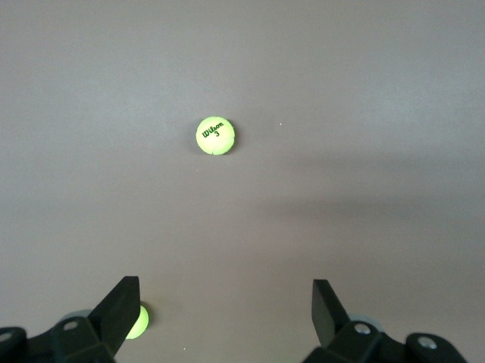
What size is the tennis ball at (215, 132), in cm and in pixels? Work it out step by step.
True span ≈ 6.5 cm
Endpoints: (215, 116), (215, 154)
Span in the image = 154 - 116 = 38 px
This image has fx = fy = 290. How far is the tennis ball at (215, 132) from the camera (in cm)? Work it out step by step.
Distance = focal length × true span / span in the image = 290 × 6.5 / 38 = 49.6 cm
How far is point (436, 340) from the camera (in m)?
0.10
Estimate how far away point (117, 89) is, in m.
0.55
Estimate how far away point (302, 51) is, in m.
0.53
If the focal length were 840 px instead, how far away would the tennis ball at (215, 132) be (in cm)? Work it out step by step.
Distance = focal length × true span / span in the image = 840 × 6.5 / 38 = 143.7 cm
